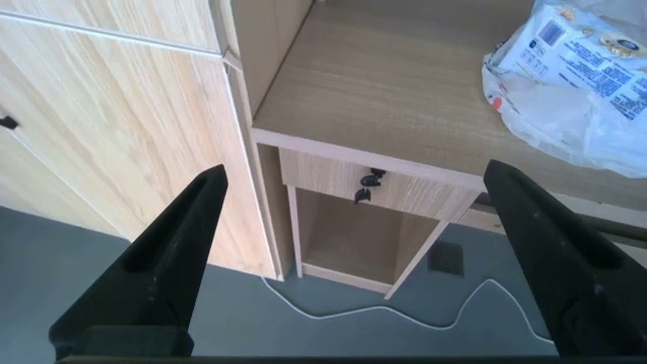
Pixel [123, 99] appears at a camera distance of 418 mm.
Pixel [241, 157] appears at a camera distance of 472 mm.
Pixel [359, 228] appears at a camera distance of 984 mm.
